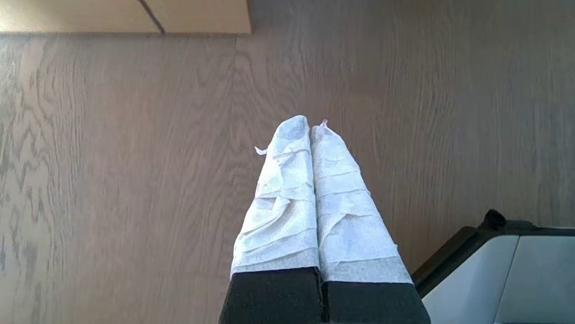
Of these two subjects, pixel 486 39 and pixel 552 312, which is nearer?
pixel 552 312

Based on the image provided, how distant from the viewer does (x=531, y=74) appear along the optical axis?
727mm

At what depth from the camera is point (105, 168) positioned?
2.251 feet

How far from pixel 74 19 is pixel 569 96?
85.0 cm

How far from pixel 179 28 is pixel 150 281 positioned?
429 mm

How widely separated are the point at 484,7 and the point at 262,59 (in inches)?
16.11

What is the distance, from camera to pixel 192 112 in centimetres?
70.0

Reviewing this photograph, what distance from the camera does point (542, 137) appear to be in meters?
0.718

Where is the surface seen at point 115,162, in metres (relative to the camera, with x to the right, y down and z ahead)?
(-0.300, 0.001, 0.687)

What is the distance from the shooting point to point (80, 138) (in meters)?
0.687

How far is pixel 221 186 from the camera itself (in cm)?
69.2

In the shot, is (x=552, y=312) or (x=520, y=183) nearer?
(x=552, y=312)

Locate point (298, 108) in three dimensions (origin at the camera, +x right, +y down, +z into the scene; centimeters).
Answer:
(1.9, -9.4, 71.0)

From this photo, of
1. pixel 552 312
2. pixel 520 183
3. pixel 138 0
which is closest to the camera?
pixel 552 312

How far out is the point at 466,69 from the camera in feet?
2.376

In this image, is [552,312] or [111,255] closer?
[552,312]

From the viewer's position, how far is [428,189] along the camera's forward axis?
70.4cm

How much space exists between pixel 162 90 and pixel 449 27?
52.4 cm

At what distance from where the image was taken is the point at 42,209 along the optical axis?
2.224 ft

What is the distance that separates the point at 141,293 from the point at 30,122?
0.359 m

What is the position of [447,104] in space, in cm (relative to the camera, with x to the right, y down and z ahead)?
(27.9, -10.0, 71.8)

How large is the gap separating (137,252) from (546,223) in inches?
27.36

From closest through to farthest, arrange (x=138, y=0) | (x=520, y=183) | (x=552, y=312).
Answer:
(x=552, y=312), (x=138, y=0), (x=520, y=183)
